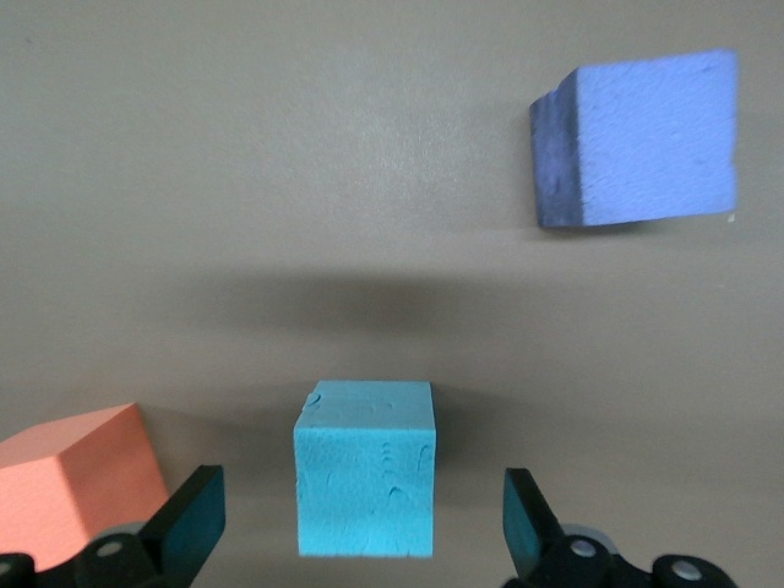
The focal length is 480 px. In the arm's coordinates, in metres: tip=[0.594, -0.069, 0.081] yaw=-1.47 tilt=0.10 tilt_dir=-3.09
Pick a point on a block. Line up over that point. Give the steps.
Block: pixel (363, 434)
Going straight down, the gripper lands at: (370, 438)
Offset right in the picture ≈ -0.004 m
Offset up in the picture ≈ 0.001 m
Picture right, in the arm's axes = (cos(yaw), sin(yaw)) = (cos(-1.47), sin(-1.47)) = (0.101, -0.995)
Picture up, in the arm's axes = (-sin(yaw), cos(yaw)) = (0.995, 0.101)
Move = offset right * picture right + offset up * picture up = -0.004 * (0.101, -0.995) + 0.001 * (0.995, 0.101) = (0.001, 0.004) m
New position = tip + move = (0.594, -0.069) + (0.001, 0.004) = (0.595, -0.065) m
Length of the move = sqrt(0.001^2 + 0.004^2) = 0.004 m
Already lined up (within 0.02 m)? 0.004 < 0.02, so yes
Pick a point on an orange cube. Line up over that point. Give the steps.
Orange cube: pixel (80, 477)
Going straight down, the gripper lands at: (370, 438)
Offset right in the picture ≈ -0.128 m
Offset up in the picture ≈ -0.019 m
Picture right, in the arm's axes = (cos(yaw), sin(yaw)) = (cos(-1.47), sin(-1.47)) = (0.101, -0.995)
Picture up, in the arm's axes = (-sin(yaw), cos(yaw)) = (0.995, 0.101)
Move = offset right * picture right + offset up * picture up = -0.128 * (0.101, -0.995) + (-0.019) * (0.995, 0.101) = (-0.032, 0.125) m
New position = tip + move = (0.594, -0.069) + (-0.032, 0.125) = (0.562, 0.056) m
Length of the move = sqrt((-0.032)^2 + 0.125^2) = 0.129 m
Already lined up (within 0.02 m)? 0.129 >= 0.02, so no
